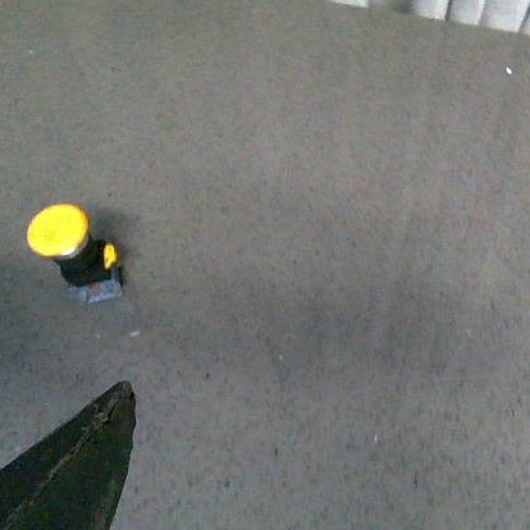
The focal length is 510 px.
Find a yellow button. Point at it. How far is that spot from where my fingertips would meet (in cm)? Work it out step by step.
Where the fingertips would meet: pixel (345, 399), depth ≈ 10.0 cm
Yellow button: pixel (58, 228), depth ≈ 30.5 cm
Ahead = object depth - fingertip depth = 30.5 - 10.0 = 20.5 cm
Right of the fingertips ≈ -15.6 cm
Down from the fingertips ≈ -5.7 cm
Distance = sqrt(ahead^2 + right^2 + down^2) = sqrt(20.5^2 + (-15.6)^2 + (-5.7)^2) = 26.4 cm
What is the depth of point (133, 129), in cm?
44.5
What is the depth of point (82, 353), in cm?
33.9
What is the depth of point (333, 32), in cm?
49.8
